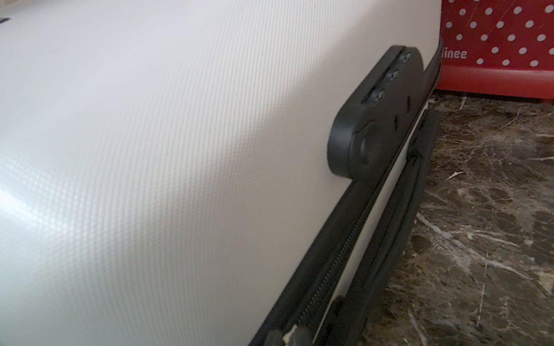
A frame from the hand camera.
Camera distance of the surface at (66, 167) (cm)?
around 7.1 cm
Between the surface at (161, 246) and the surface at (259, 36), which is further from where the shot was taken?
the surface at (259, 36)
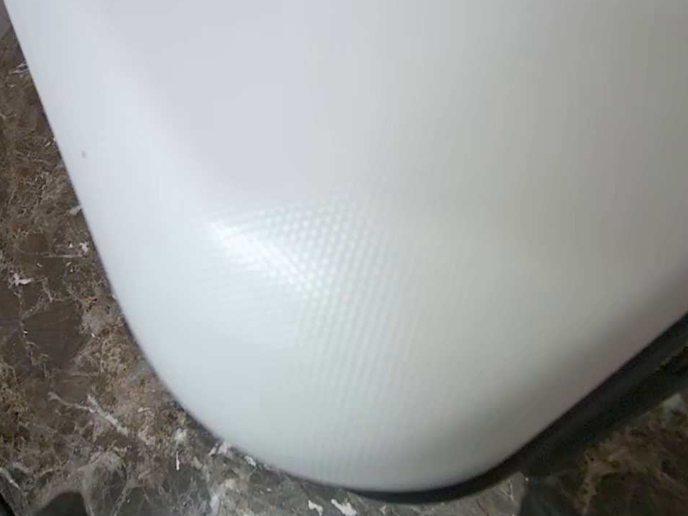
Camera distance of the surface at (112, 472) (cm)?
around 30.0 cm
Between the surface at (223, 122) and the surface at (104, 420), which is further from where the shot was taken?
the surface at (104, 420)
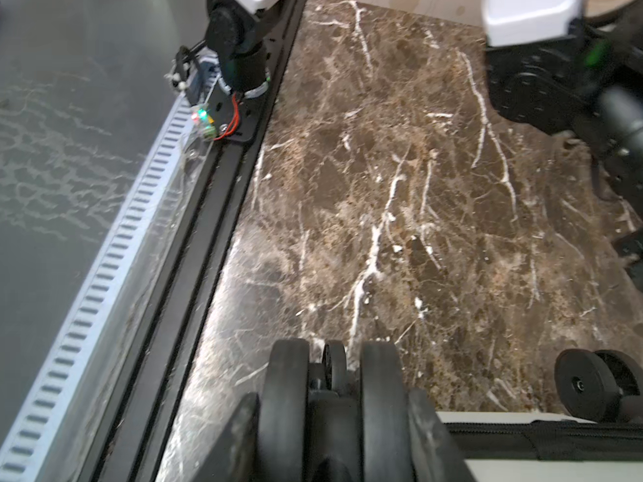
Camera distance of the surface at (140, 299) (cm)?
around 34.5 cm
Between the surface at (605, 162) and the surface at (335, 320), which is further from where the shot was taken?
the surface at (335, 320)
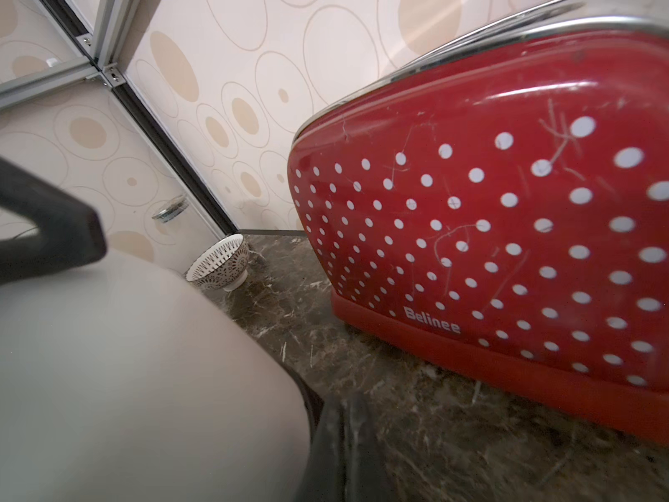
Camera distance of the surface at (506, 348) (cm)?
around 16.7 cm
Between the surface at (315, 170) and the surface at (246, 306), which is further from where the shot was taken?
the surface at (246, 306)
